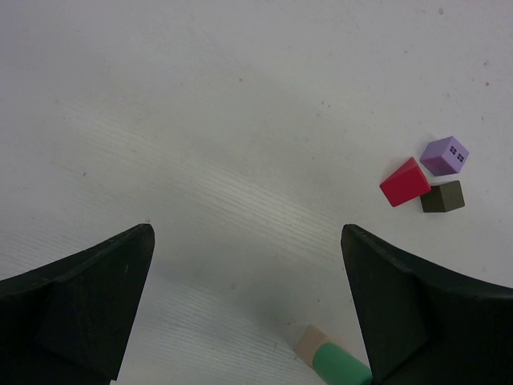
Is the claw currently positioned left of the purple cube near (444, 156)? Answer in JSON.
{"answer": true}

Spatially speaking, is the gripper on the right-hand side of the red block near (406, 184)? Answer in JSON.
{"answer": false}

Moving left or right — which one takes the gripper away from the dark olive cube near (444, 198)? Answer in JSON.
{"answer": "left"}

